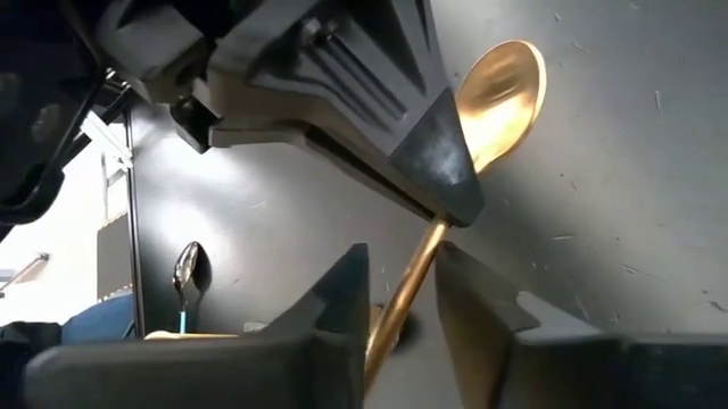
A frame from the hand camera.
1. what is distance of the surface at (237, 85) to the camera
6.9 cm
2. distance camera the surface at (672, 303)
19.7 cm
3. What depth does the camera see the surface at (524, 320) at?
6.4 cm
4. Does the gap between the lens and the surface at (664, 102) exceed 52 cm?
no
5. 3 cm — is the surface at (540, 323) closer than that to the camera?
no
